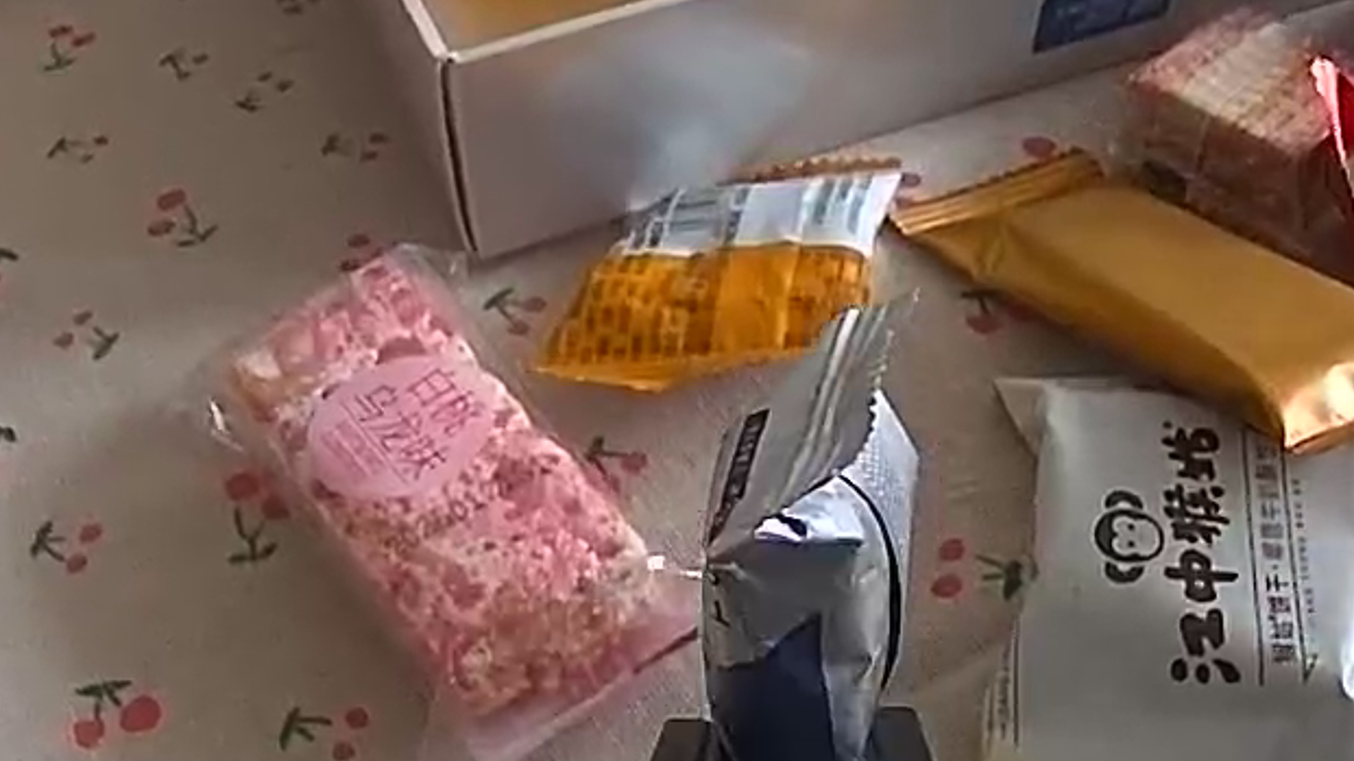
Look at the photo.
- If this picture were rotated 180 degrees, would the small silver-and-blue truffle chocolate packet at pixel x=805, y=602 end up to the right or left of the pink bar at pixel x=434, y=493?
- Left
- If your eyes travel down the frame, which of the pink bar at pixel x=434, y=493 or the orange packet at pixel x=718, y=275 is the final one they meet?
- The pink bar
- Starting at the small silver-and-blue truffle chocolate packet at pixel x=805, y=602 and applying the offset to the pink bar at pixel x=434, y=493 twice, on which side of the pink bar at pixel x=434, y=493 do you land, left or right?
- Left
- From the camera, which is not to the left of the other, the gold bar at pixel x=1198, y=319 or the orange packet at pixel x=718, y=275?
- The gold bar
- From the camera's viewpoint, would 'go right of the white monkey-print packet at pixel x=1209, y=602' be a good hint for finding the orange packet at pixel x=718, y=275?
- No
